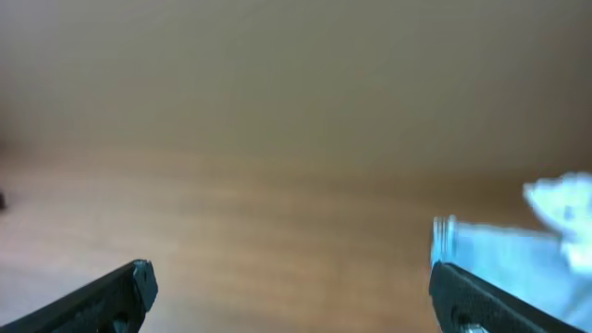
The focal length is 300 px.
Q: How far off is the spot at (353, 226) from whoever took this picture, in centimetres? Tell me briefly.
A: That's 43.7 centimetres.
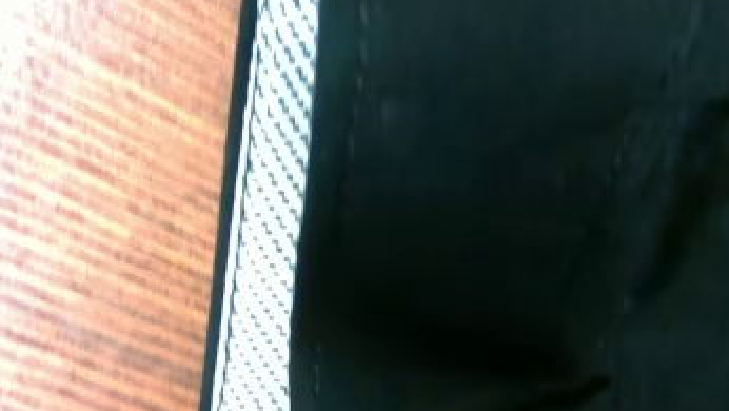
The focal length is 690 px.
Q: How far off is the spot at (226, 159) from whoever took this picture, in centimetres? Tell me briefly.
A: That's 9.9 centimetres.
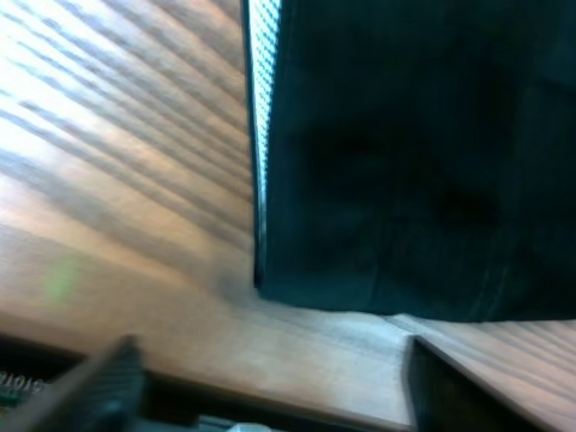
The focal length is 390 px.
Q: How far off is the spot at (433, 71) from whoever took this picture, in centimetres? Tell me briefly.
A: That's 11.2 centimetres.
